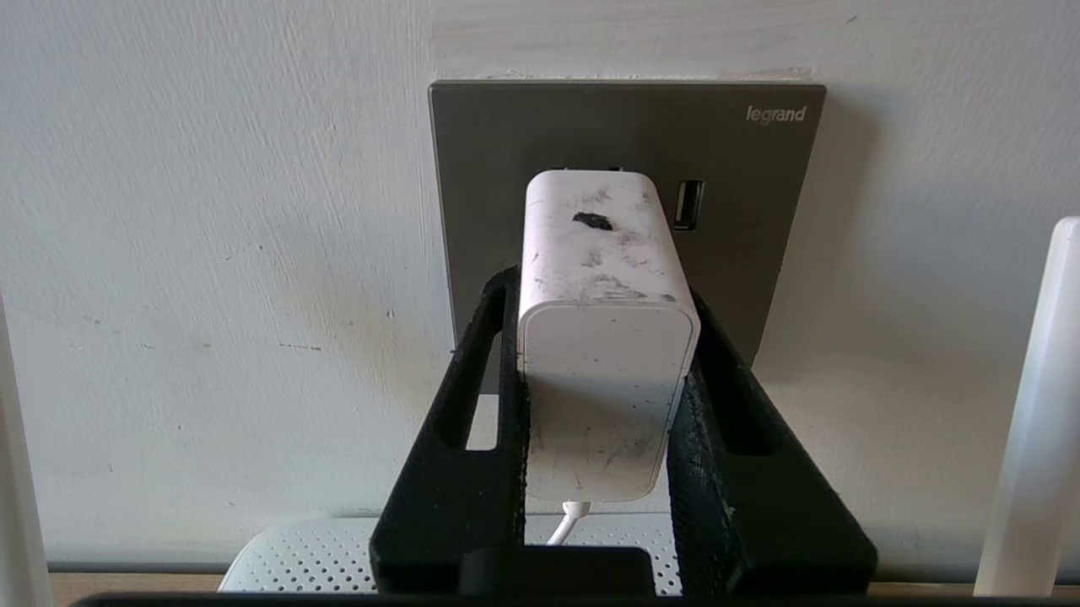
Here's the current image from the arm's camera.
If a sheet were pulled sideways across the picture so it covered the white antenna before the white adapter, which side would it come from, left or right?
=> right
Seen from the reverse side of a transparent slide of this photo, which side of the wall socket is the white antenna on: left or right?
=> left
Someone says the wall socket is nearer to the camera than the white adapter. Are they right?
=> no
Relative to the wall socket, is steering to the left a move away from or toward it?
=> away from
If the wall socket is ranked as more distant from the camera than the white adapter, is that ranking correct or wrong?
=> correct
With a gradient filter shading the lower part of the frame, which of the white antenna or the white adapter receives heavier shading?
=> the white antenna
